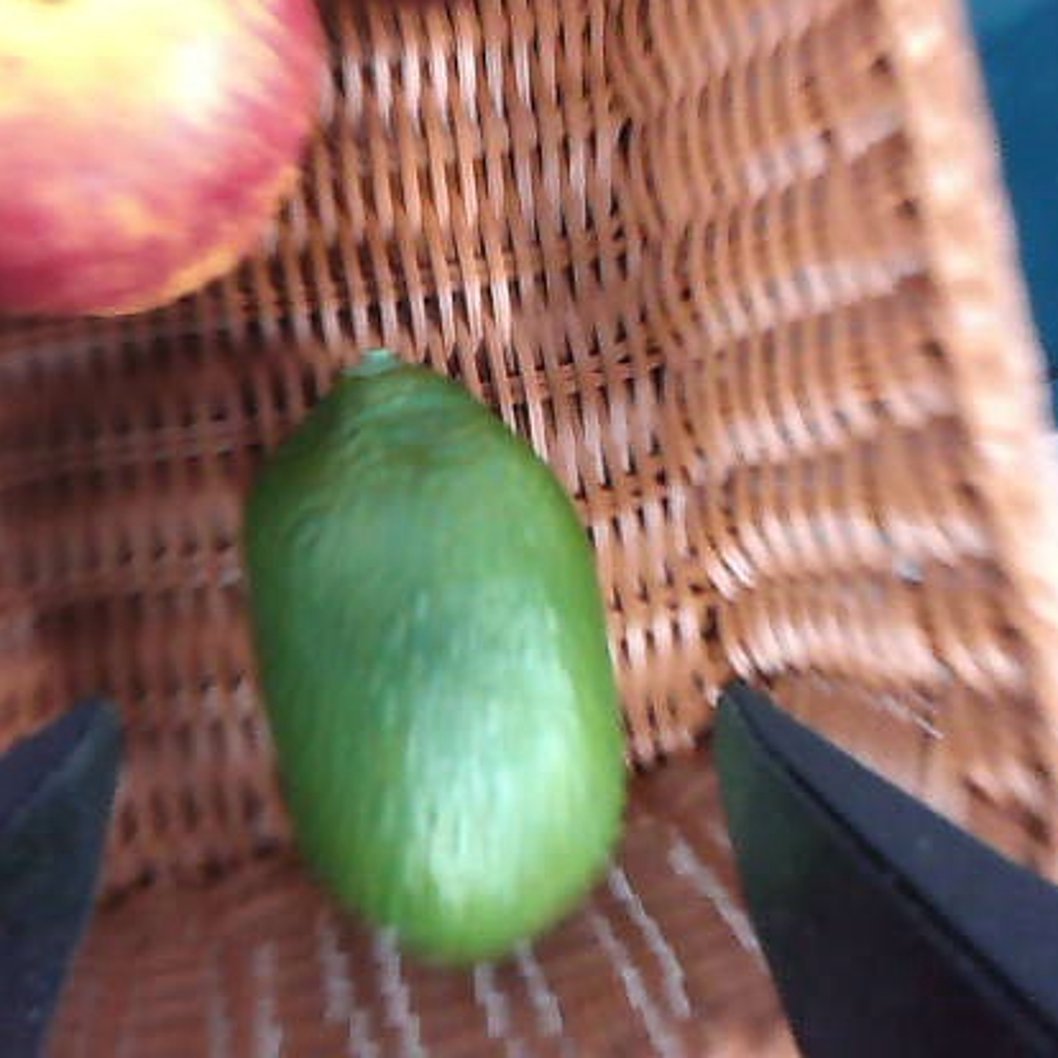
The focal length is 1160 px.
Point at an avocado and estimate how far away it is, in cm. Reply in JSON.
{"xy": [435, 663], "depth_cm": 15.2}
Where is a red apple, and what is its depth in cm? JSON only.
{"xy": [31, 62], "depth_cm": 13.8}
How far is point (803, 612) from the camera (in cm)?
19.7
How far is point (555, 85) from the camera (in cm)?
21.8
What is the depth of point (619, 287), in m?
0.216
